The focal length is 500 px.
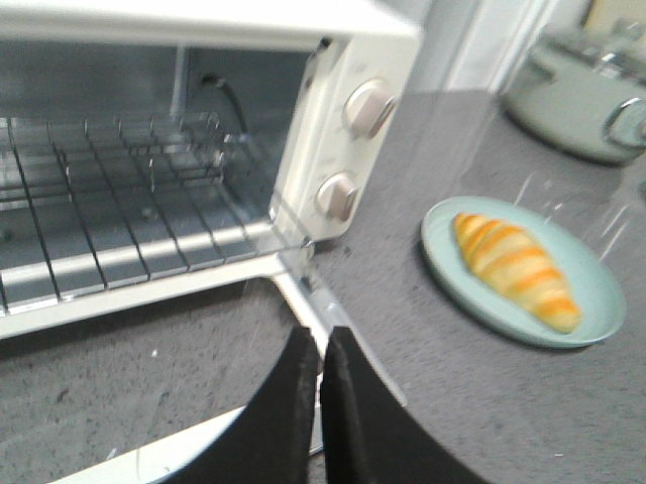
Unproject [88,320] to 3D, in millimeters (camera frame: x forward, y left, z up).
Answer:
(332, 156, -65)

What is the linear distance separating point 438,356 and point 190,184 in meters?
0.25

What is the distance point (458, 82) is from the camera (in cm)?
89.8

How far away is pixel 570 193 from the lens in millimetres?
691

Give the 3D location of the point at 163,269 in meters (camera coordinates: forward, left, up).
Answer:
(0.331, 0.107, -0.032)

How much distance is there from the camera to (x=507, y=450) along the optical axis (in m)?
0.34

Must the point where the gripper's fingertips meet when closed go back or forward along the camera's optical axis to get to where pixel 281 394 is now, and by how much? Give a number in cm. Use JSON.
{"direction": "back", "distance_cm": 3.4}

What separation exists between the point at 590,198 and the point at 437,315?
1.297 feet

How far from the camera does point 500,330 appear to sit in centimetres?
42.9

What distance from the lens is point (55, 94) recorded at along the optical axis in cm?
41.0

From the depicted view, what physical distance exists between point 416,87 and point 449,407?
0.61 metres

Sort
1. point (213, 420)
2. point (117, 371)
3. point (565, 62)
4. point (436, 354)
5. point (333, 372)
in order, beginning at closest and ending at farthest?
1. point (333, 372)
2. point (213, 420)
3. point (117, 371)
4. point (436, 354)
5. point (565, 62)

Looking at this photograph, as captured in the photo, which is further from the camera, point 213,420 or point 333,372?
point 213,420

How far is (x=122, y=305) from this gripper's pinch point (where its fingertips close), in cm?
22.5

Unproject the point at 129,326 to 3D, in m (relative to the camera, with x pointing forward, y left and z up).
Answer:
(0.337, 0.131, -0.070)

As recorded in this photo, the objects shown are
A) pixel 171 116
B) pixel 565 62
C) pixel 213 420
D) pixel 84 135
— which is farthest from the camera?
pixel 565 62

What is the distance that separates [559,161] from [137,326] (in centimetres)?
67.2

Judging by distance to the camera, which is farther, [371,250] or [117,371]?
[371,250]

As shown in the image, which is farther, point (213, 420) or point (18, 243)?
point (18, 243)

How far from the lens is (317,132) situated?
34.0 centimetres

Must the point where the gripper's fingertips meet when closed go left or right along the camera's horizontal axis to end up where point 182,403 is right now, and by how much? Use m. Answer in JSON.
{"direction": "left", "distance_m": 0.086}

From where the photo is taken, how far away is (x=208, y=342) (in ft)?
1.13

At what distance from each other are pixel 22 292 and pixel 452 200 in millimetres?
409

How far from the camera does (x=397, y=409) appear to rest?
0.259ft

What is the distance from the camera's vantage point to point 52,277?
301 millimetres

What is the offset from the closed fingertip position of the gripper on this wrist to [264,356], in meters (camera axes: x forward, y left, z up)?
(0.233, 0.041, -0.061)

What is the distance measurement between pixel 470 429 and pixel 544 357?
0.388ft
